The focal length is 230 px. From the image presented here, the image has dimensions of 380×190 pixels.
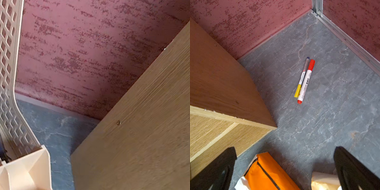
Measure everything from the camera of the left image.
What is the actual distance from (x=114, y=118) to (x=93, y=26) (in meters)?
0.190

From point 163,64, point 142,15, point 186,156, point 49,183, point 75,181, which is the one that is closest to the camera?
point 186,156

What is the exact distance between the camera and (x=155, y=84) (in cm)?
36.3

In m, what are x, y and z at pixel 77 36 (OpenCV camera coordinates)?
(-0.043, -0.114, 0.511)

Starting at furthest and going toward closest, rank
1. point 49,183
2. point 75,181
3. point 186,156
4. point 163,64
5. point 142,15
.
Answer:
1. point 142,15
2. point 75,181
3. point 49,183
4. point 163,64
5. point 186,156

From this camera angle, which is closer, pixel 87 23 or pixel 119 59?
pixel 87 23

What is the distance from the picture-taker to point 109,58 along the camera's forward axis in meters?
0.560

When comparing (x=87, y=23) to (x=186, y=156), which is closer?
(x=186, y=156)

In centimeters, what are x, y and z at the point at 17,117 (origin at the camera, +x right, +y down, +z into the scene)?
(-14.4, 3.8, 41.0)

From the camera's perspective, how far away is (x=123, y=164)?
1.222 feet

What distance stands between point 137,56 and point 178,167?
308 millimetres

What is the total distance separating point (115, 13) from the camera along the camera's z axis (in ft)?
1.613

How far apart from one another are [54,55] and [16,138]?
7.97 inches

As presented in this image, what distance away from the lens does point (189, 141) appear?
0.979ft

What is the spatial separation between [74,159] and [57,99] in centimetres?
18.2

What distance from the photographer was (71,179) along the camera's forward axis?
48.0 cm

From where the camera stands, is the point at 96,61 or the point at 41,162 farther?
the point at 96,61

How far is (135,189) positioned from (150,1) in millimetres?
320

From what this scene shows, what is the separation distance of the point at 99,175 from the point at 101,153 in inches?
1.46

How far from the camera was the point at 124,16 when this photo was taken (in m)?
0.500

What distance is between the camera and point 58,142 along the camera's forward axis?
1.729ft

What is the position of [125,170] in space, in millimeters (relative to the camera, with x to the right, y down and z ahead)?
(43, 109, 368)

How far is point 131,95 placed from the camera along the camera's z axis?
398 millimetres
